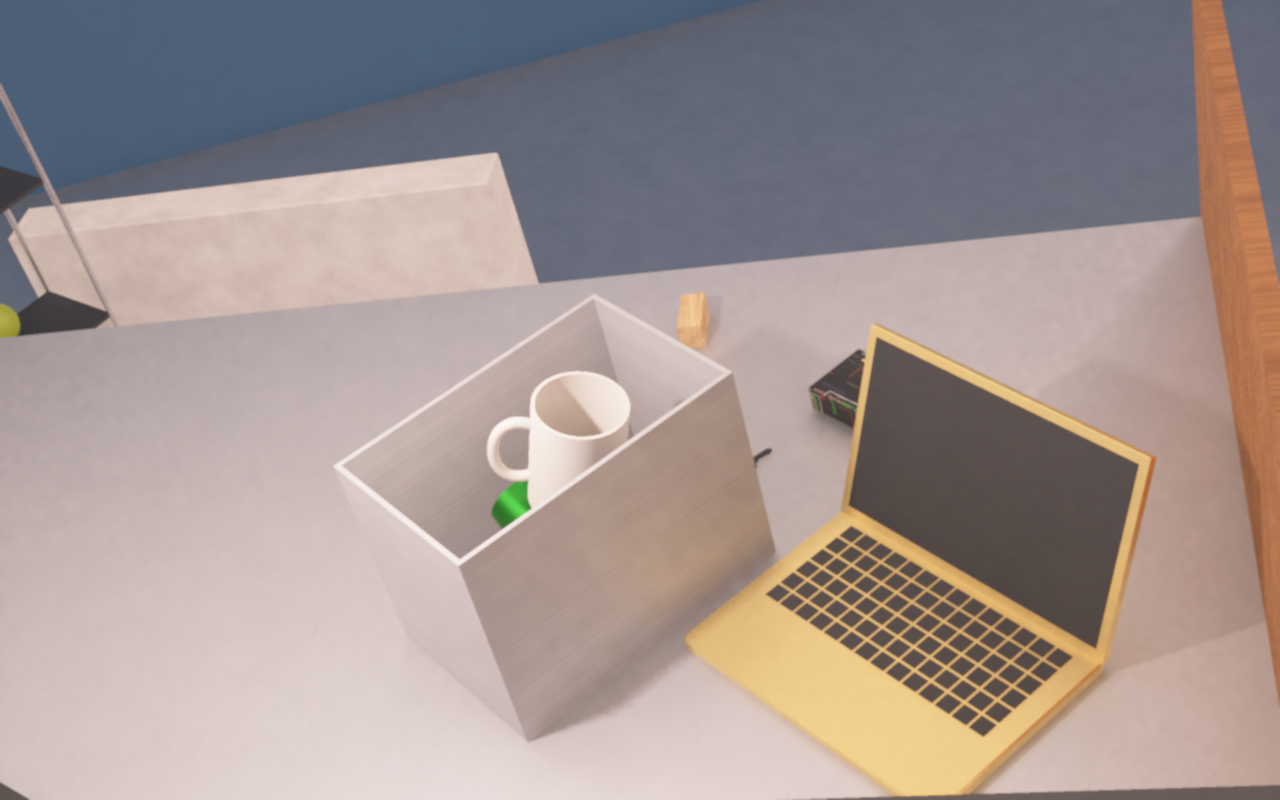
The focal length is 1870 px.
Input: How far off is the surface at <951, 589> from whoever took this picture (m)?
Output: 1.65 metres
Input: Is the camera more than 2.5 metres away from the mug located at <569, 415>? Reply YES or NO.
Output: NO
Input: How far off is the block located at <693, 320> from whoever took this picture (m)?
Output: 2.02 metres
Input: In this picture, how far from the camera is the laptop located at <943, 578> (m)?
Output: 1.67 metres
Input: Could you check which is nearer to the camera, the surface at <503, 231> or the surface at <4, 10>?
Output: the surface at <503, 231>
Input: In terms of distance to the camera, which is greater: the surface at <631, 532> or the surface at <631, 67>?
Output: the surface at <631, 67>
